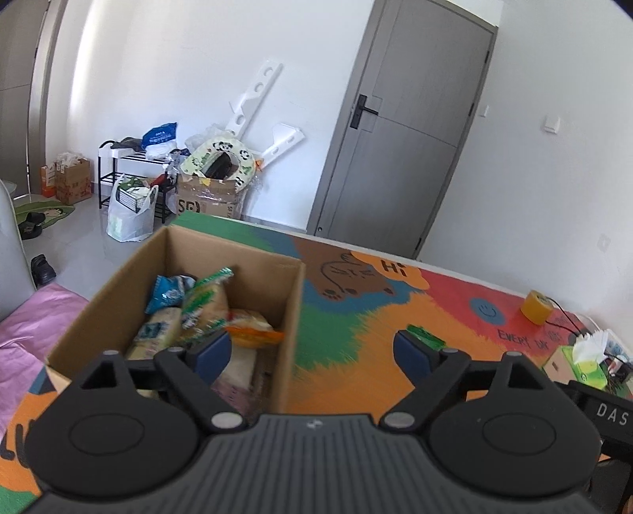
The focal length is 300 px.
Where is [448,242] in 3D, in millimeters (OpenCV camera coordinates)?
(871, -148, 1768)

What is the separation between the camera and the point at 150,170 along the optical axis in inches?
69.73

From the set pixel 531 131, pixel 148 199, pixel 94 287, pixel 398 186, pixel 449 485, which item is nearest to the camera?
pixel 449 485

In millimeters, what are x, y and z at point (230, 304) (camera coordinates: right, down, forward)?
(-95, 45, 324)

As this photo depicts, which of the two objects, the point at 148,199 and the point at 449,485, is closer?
the point at 449,485

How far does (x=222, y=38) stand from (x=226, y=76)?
11.33 inches

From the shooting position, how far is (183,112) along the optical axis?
5.472 ft

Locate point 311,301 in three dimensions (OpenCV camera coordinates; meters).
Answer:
(-0.004, 0.052, 0.422)

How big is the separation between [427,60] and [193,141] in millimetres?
1551

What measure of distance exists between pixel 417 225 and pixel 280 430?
2.19m

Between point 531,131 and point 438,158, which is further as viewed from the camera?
point 438,158

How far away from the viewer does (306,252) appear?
1.769ft

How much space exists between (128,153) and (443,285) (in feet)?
6.77

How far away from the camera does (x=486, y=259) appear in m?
1.34

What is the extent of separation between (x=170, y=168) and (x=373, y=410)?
1.72m

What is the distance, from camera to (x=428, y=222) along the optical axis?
205.6 centimetres

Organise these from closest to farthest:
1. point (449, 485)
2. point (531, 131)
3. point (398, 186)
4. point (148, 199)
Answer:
point (449, 485) < point (531, 131) < point (148, 199) < point (398, 186)

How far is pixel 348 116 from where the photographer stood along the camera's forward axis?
170.1 cm

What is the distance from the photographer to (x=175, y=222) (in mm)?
509

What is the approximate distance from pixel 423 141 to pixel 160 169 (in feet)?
5.89

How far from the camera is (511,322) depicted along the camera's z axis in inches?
20.38

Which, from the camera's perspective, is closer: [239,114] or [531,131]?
[531,131]

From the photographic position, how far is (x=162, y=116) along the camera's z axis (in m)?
1.68
